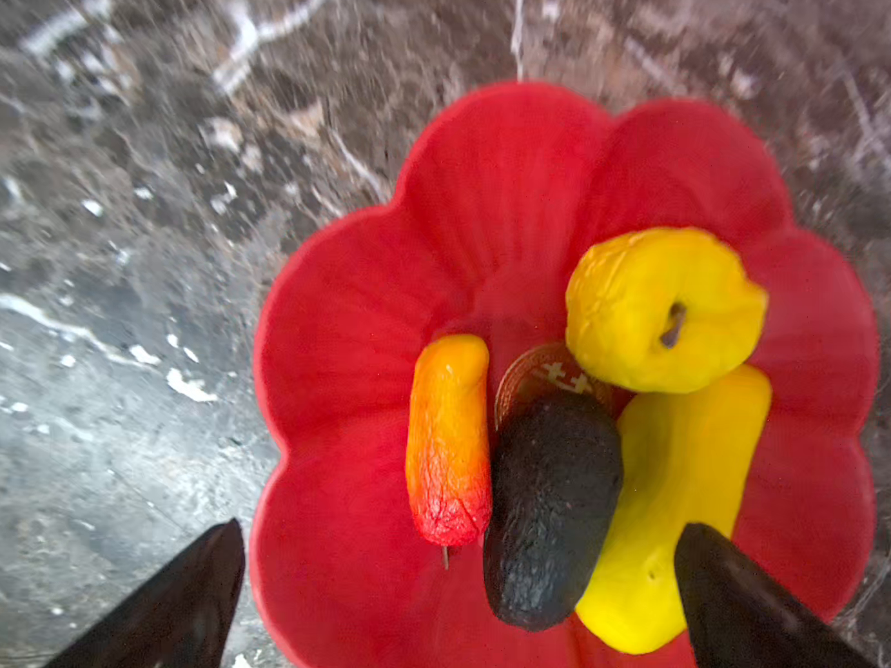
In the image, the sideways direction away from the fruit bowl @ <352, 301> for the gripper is right.
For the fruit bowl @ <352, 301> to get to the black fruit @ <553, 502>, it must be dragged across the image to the right.
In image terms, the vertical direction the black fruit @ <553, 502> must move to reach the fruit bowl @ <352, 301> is up.
